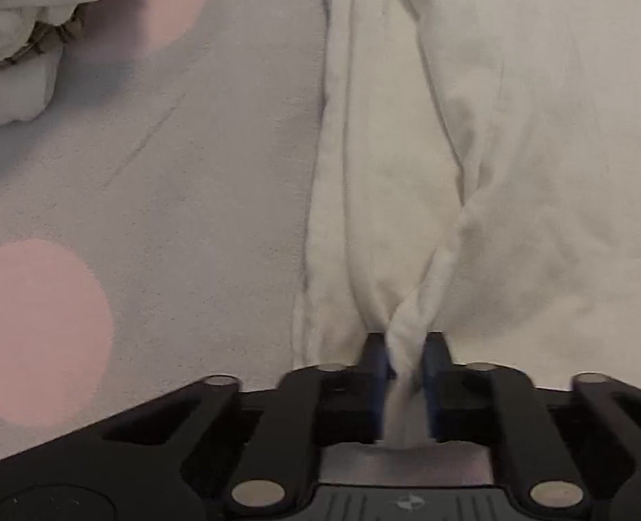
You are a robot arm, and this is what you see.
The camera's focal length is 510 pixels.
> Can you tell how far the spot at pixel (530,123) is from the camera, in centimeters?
Approx. 15.3 cm
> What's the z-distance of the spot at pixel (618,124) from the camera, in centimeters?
Approx. 16.1 cm
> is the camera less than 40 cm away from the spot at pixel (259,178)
Yep
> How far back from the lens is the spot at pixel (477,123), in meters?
Approx. 0.151 m
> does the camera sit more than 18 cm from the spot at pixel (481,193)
Nope
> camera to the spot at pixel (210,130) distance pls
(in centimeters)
Approx. 19.4 cm
